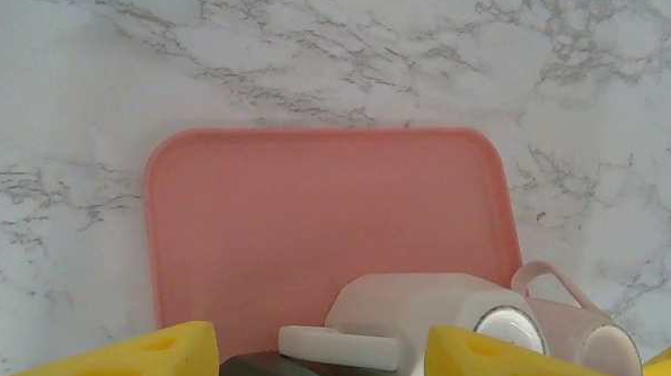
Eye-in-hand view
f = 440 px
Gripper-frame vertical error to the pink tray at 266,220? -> 0.070 m down
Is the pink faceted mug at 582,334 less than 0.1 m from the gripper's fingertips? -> no
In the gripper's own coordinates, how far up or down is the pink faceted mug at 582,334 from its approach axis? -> 0.098 m down
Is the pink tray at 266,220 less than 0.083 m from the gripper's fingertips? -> no
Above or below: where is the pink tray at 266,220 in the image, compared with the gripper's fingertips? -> above
